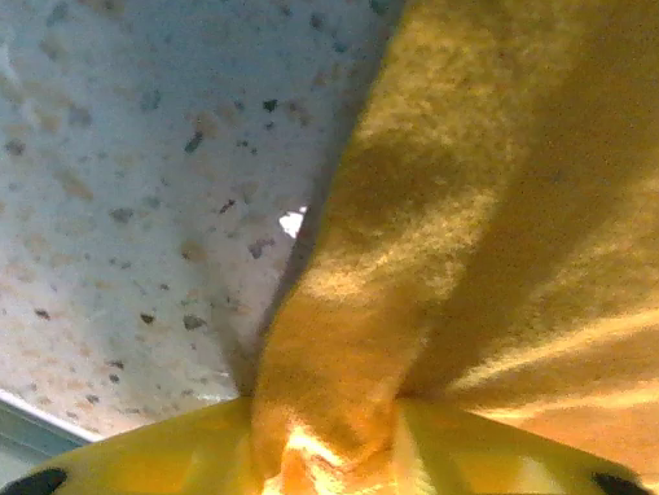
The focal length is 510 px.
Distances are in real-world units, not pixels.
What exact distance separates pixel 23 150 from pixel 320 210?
0.033m

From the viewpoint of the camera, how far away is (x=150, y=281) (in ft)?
0.220

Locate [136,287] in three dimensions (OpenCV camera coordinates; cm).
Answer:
(-2.6, 0.5, 6.8)

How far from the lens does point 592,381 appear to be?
3.32 inches

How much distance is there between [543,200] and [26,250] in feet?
0.211

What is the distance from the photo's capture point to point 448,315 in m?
0.072

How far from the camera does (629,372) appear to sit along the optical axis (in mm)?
83

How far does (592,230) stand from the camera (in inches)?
2.49

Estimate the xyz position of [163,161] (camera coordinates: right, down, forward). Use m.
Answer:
(-0.018, -0.010, 0.055)

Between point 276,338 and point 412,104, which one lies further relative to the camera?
point 276,338

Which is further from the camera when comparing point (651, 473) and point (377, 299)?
point (651, 473)

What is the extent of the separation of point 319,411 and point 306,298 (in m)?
0.024

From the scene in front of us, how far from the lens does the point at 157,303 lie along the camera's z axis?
0.229ft

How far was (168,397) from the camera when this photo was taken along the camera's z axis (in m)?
0.085

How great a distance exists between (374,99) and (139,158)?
2.6 cm

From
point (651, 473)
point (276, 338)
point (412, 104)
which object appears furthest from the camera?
point (651, 473)

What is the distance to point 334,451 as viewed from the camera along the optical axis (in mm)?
88

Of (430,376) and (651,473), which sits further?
(651,473)

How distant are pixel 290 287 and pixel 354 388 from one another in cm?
2.3

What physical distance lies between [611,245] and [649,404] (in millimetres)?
45

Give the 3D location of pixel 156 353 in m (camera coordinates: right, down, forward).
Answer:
(-0.027, 0.016, 0.077)

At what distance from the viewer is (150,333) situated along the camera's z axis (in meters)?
0.074

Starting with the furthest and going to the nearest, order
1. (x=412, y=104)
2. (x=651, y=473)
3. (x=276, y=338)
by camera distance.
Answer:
(x=651, y=473), (x=276, y=338), (x=412, y=104)
